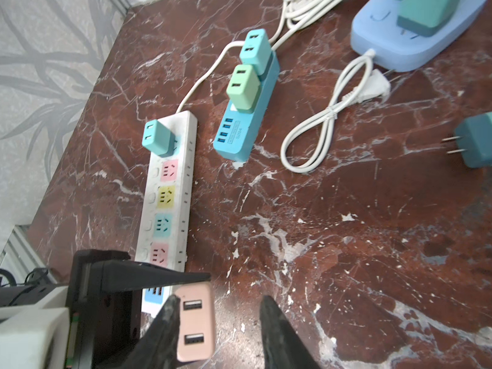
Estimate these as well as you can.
Q: Would turning the camera left swing it toward or away from the white power strip?
A: toward
Q: If paint floods the photo upward from the bottom, does the white power strip stay clear of it longer than the USB port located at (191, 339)?
A: yes
Q: Would nudging the camera leftward bring the white power strip closer to the middle of the view?
A: yes
Q: Suppose you skip the white power strip except when it is farther from the camera than the plug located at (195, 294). Do you skip the white power strip?
A: no
Q: If the USB port and the white power strip were lined up directly in front of the lens without changing how far each is from it, which would stay fully visible, the white power strip or the USB port?
A: the USB port
